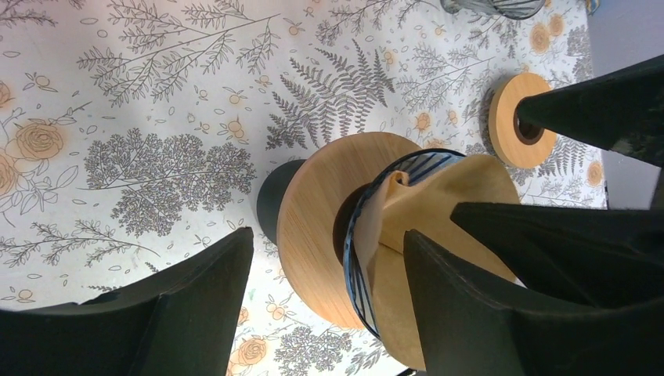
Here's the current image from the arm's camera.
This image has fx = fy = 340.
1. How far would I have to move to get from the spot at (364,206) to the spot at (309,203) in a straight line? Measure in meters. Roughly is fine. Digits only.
0.06
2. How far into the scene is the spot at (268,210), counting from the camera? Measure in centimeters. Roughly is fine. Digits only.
30
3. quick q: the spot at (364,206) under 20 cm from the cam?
yep
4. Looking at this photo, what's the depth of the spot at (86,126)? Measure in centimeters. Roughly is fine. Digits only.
26
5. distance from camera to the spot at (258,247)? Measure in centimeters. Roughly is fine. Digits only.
32
